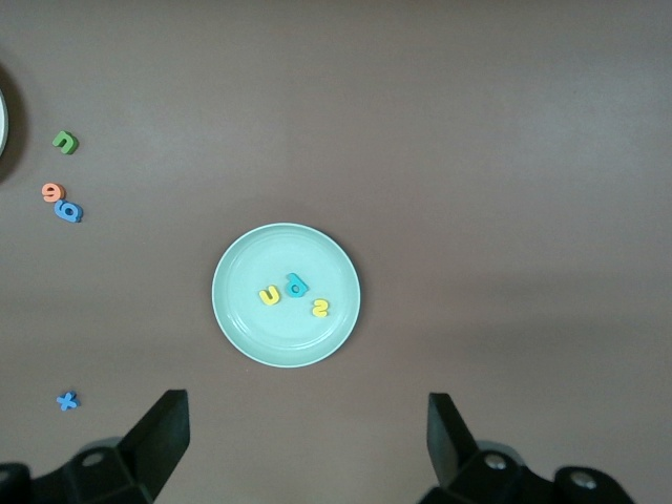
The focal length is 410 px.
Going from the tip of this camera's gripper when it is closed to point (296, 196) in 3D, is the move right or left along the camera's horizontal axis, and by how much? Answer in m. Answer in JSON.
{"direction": "left", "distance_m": 0.046}

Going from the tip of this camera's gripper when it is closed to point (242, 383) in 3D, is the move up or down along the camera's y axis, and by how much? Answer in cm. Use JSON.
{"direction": "down", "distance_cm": 13.0}

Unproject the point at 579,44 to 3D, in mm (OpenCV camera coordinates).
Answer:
(307, -267, 513)

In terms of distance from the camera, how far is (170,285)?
571 millimetres

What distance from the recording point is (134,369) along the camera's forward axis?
59.1cm

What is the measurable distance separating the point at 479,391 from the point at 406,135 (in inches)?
14.71

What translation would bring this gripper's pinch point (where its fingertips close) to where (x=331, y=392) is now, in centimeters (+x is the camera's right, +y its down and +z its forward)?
(0.0, 14.1, 42.5)

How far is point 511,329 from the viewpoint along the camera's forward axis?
0.57 metres

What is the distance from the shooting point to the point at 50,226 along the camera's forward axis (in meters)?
0.56

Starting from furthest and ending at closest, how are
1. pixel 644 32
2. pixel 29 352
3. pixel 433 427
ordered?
pixel 29 352 → pixel 644 32 → pixel 433 427

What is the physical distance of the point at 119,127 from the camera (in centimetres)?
54.1

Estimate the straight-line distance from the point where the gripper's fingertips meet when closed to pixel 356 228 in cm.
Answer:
40.2

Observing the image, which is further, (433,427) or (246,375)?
(246,375)

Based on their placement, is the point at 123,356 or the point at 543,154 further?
the point at 123,356

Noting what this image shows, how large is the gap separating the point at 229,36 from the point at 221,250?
28.1cm

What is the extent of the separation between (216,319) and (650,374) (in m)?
0.62

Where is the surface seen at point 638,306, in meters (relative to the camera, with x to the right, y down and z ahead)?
(0.417, 0.073, 0.559)

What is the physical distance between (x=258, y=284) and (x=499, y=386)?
0.37 metres

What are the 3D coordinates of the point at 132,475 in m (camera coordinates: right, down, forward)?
(-0.057, 0.061, 0.111)

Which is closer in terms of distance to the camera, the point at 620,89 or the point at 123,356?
the point at 620,89

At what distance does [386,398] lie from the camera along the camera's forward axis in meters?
0.59

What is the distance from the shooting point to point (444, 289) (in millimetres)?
563

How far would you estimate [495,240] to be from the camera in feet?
1.81

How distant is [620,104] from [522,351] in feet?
1.16

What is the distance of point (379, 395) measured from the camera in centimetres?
58.7

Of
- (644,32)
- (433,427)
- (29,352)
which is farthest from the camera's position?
(29,352)

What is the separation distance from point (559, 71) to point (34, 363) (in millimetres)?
837
